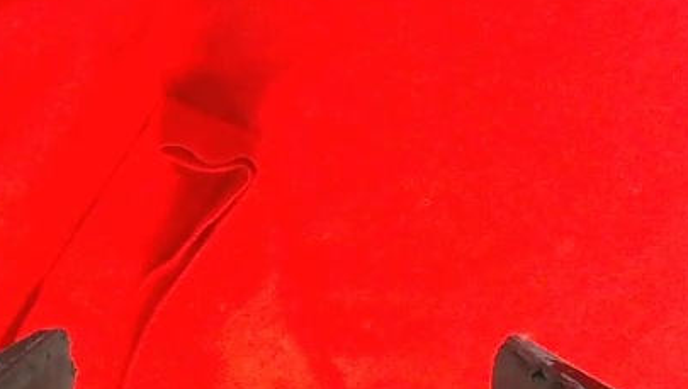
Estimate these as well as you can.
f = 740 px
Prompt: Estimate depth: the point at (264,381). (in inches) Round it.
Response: 10in

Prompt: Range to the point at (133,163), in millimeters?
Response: 200mm

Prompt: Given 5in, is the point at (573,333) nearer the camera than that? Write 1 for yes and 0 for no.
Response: 0

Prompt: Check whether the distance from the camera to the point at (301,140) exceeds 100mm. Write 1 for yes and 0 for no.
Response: 1

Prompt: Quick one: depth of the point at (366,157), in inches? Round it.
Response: 9in

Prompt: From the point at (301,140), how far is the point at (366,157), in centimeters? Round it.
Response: 2cm

